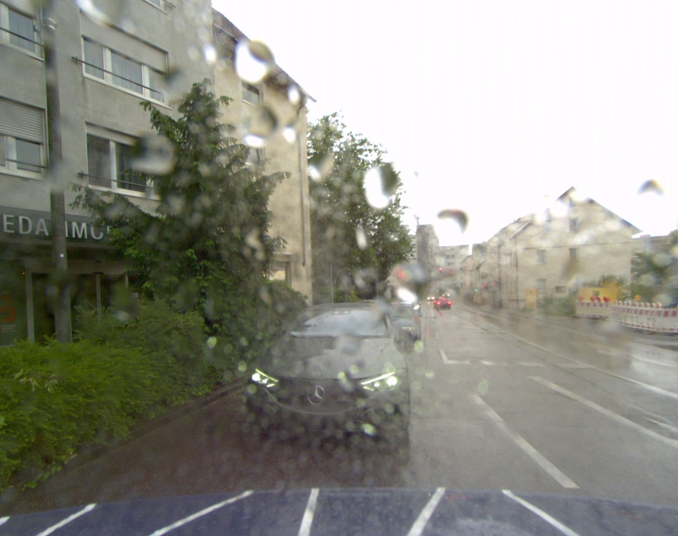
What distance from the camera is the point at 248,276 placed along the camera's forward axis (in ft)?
24.1

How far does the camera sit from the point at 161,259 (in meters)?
6.78

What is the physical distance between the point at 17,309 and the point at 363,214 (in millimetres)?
24344

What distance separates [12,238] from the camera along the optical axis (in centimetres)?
713

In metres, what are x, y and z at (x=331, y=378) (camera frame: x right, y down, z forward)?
(-0.10, 1.23, 4.01)

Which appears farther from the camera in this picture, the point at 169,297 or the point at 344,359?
the point at 169,297

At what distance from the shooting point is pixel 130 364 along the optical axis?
465cm

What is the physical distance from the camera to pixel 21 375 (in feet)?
11.1

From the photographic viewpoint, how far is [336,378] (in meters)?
4.02

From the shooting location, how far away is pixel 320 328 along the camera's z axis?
6565 mm

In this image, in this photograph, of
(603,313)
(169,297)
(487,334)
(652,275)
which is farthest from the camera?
(652,275)

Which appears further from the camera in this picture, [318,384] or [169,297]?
[169,297]

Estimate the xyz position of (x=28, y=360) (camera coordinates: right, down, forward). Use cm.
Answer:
(-333, 98, 370)

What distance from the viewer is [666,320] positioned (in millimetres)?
15744

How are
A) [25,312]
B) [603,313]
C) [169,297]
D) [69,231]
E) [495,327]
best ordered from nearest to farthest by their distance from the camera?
[169,297] < [69,231] < [25,312] < [495,327] < [603,313]

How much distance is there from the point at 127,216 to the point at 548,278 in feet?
130

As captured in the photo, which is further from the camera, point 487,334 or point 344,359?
point 487,334

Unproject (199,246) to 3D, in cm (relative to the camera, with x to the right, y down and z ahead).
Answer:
(-247, -36, 642)

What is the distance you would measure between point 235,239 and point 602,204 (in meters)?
40.4

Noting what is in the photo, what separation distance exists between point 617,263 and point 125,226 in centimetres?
4241

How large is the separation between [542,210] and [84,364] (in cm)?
5155

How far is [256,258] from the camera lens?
761 cm

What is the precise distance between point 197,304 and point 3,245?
15.1 ft
